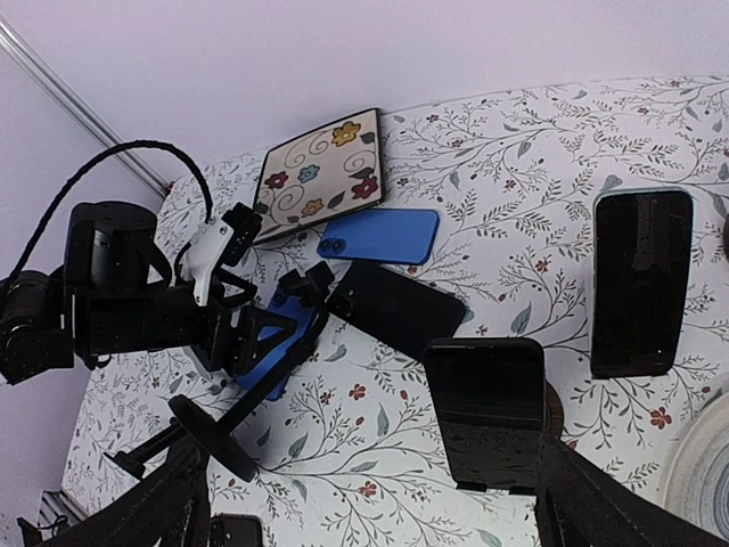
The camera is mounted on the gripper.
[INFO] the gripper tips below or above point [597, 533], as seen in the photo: above
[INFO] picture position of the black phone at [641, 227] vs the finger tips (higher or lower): higher
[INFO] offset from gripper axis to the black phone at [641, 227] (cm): right: 17.3, up: 2.7
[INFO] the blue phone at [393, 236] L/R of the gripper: right
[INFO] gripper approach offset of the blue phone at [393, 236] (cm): 35.2
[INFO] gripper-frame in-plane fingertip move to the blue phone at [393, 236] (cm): right: 3.1, down: 6.3
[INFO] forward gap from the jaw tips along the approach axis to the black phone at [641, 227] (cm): 13.1
